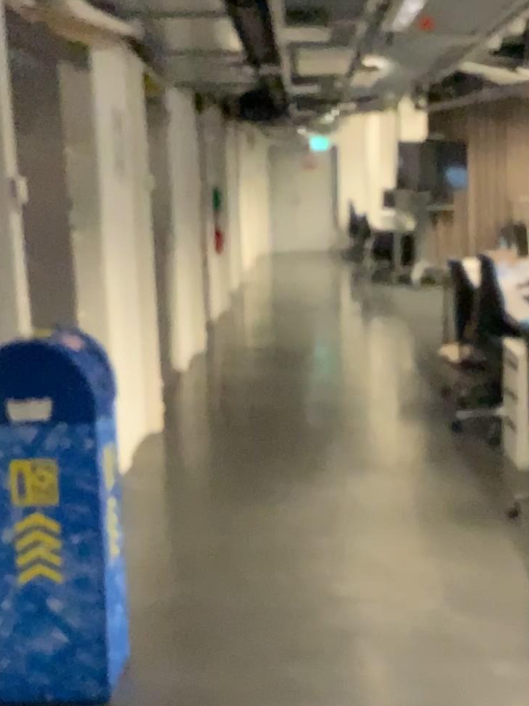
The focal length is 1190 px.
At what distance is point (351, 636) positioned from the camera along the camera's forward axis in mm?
3888

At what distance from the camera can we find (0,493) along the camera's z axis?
3.38m

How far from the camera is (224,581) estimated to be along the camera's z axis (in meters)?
4.46

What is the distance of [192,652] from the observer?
3.80 meters

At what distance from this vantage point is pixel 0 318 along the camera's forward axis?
3.90 m

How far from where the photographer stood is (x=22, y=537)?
11.1ft
